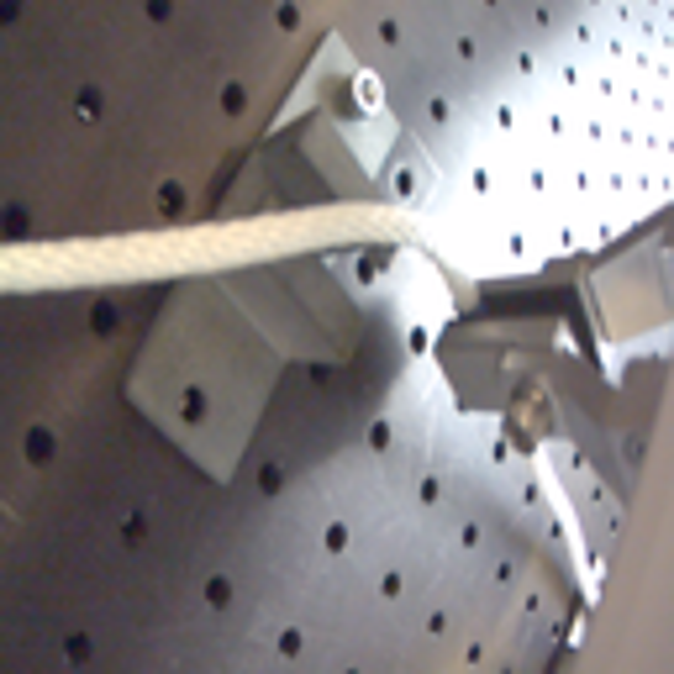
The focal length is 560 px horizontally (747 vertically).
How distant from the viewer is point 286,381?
13.4 cm

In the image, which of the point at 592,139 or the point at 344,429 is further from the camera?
the point at 592,139

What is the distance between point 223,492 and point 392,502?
0.170ft

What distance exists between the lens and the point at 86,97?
108 mm

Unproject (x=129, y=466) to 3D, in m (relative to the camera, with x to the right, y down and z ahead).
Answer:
(-0.045, 0.020, 0.111)

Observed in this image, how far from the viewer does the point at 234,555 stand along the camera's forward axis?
0.413ft

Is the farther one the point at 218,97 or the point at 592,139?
the point at 592,139

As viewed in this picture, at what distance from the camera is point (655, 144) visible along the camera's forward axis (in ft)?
0.881

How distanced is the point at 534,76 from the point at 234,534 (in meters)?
0.164

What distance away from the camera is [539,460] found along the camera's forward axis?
0.188 metres

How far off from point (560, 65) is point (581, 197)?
0.042 meters

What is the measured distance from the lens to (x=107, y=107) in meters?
0.106

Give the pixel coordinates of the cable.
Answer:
(186,255)

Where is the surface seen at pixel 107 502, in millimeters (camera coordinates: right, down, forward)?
(-49, 26, 108)

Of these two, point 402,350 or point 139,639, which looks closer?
point 139,639

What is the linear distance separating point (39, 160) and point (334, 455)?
8.9cm

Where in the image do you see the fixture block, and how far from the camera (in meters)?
(250, 329), 0.124 meters

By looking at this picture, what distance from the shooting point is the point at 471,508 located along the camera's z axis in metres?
0.174

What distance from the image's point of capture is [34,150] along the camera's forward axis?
3.84 inches
